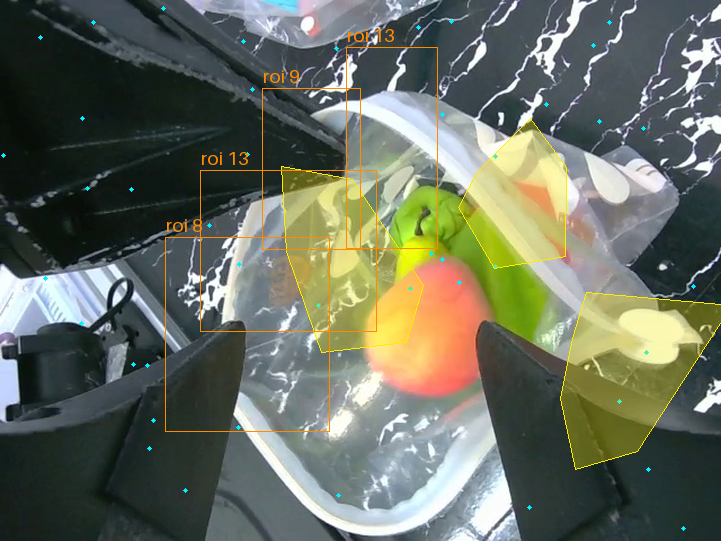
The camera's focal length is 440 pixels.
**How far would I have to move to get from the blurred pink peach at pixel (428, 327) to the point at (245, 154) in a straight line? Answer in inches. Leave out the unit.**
5.2

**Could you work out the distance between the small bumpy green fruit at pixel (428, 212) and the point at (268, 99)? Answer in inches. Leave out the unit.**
7.3

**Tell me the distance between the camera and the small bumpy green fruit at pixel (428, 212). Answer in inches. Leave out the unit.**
11.0

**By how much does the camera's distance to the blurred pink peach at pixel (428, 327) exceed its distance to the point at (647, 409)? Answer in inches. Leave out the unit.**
5.5

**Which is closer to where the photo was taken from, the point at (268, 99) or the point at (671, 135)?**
point at (268, 99)

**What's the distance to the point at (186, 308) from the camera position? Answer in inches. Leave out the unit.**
18.8

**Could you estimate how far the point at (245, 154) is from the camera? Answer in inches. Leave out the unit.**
4.5

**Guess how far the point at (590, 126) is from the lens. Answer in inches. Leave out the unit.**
13.1

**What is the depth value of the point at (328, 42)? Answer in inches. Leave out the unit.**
17.5

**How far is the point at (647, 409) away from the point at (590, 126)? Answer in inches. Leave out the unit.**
12.4

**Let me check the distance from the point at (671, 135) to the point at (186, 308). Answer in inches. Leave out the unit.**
18.3

